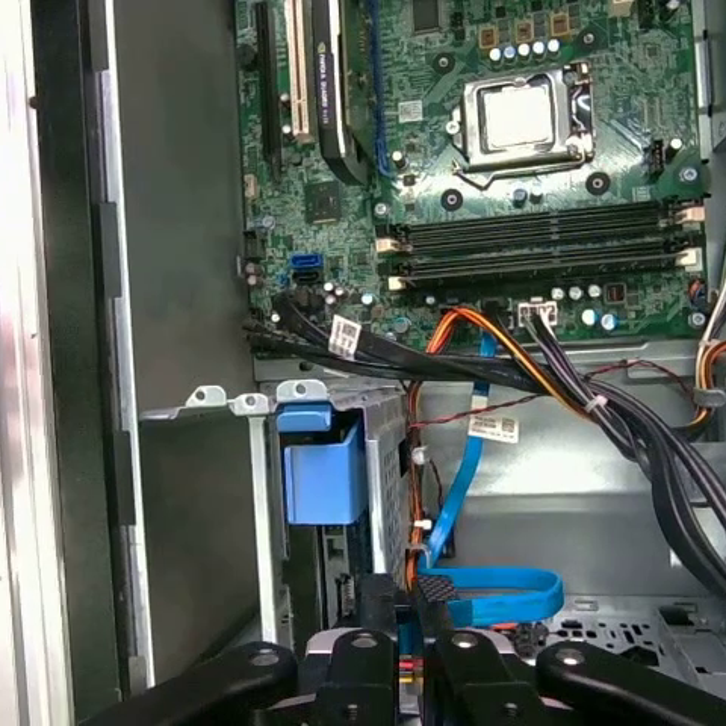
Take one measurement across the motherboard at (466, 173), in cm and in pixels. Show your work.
Real size ≈ 24.8 cm
Edges: (244, 173), (707, 173)
Apparent size = 707 − 244 = 463 px
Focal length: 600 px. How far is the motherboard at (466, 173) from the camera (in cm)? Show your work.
Depth = focal length × real size ÷ apparent size = 600 × 24.8 ÷ 463 = 32.1 cm
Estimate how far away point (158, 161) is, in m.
0.256
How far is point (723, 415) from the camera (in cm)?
27.9
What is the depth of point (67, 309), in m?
0.197
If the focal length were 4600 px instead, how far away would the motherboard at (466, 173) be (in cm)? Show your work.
Depth = focal length × real size ÷ apparent size = 4600 × 24.8 ÷ 463 = 246.4 cm
